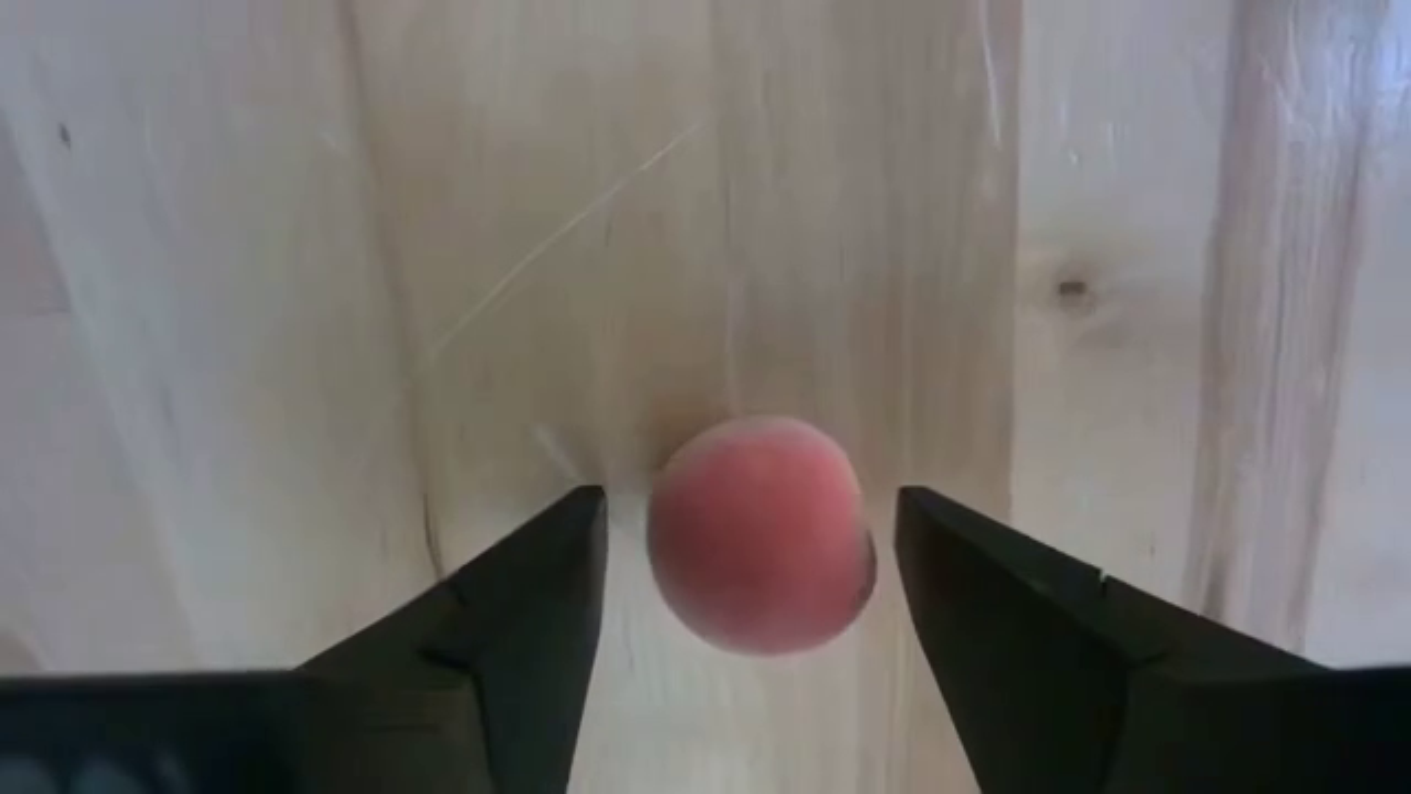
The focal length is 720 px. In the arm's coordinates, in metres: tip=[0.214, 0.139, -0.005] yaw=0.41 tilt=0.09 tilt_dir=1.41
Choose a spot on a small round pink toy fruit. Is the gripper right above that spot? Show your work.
Small round pink toy fruit: at (757, 532)
Going straight down, the gripper lands at: (771, 512)
Gap right in the image ≈ -0.004 m
Gap up in the image ≈ 0.005 m (measured parallel to the ground, though from here the point appears below the landing spot)
Image right, in the arm's axes = (cos(yaw), sin(yaw)) = (cos(0.41), sin(0.41)) = (0.917, 0.399)
Image up, in the arm's axes = (-sin(yaw), cos(yaw)) = (-0.399, 0.917)
Move = gap right × image right + gap up × image up = -0.004 × (0.917, 0.399) + 0.005 × (-0.399, 0.917) = (-0.006, 0.003) m
New position = tip + move = (0.214, 0.139) + (-0.006, 0.003) = (0.208, 0.142) m
Length of the move = √((-0.006)² + 0.003²) = 0.007 m
Lined up (within 0.02 m)? 0.007 < 0.02, so yes
